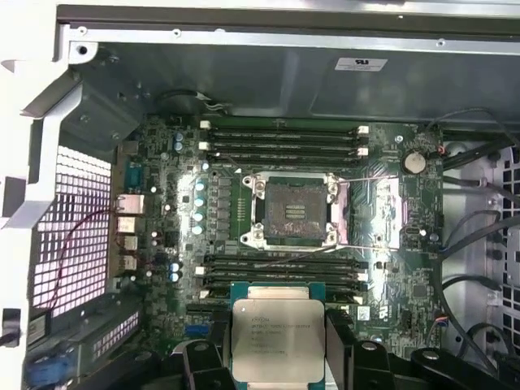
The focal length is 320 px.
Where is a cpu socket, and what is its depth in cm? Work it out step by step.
Location: (296, 207)
Endpoints: (251, 210), (343, 213)
Apparent size = √((343 − 251)² + (213 − 210)²) = 92 px
True size ≈ 8.7 cm
Depth = focal length × true size / apparent size = 320 × 8.7 / 92 = 30.3 cm
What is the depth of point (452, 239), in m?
0.319
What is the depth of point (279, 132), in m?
0.314
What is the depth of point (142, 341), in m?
0.296
